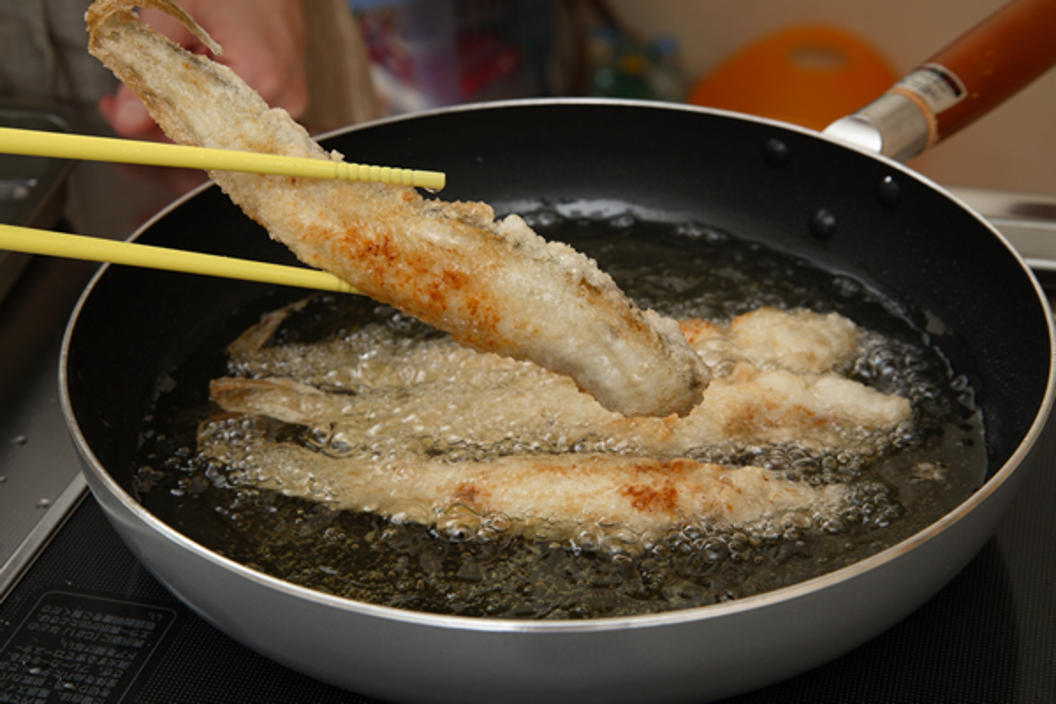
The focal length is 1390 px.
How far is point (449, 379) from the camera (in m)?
0.373
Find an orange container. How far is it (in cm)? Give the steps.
Position in the image: (798, 78)
Endpoints: (690, 92), (893, 69)
Size in the image = √((893 − 690)² + (92 − 69)²) = 204 px
Real size ≈ 10.1 cm
Depth = focal length × real size ÷ size in the image = 1390 × 10.1 ÷ 204 = 68.8 cm
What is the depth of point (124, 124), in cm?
45.7
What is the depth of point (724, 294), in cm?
40.4
